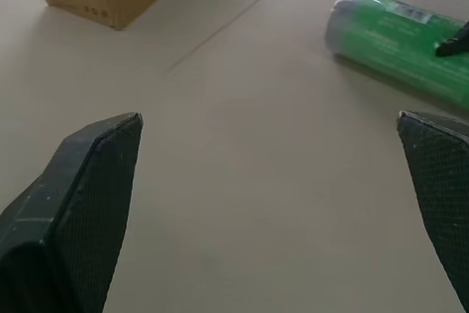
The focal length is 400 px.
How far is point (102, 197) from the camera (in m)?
0.072
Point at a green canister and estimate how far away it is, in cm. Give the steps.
Location: (387, 35)
Endpoints: (417, 86), (446, 16)
Size in pixels = sqrt((446 - 417)^2 + (86 - 16)^2) = 76 px
Actual size ≈ 5.3 cm
Distance from the camera = focal length * actual size / size in pixels = 400 * 5.3 / 76 = 27.9 cm
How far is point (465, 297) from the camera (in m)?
0.072
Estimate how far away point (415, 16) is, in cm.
28.3
